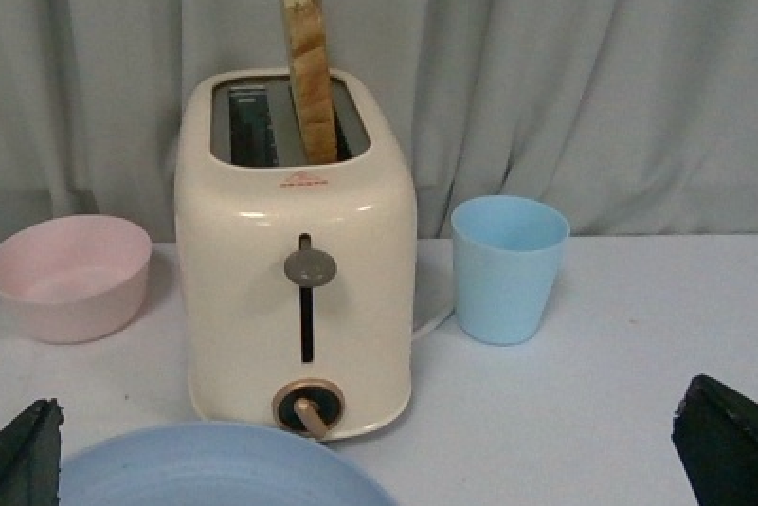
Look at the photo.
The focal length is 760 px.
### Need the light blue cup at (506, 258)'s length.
0.103 meters

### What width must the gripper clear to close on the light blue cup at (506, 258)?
0.066 meters

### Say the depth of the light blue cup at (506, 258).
0.473 meters

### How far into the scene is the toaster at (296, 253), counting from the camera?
0.353 meters

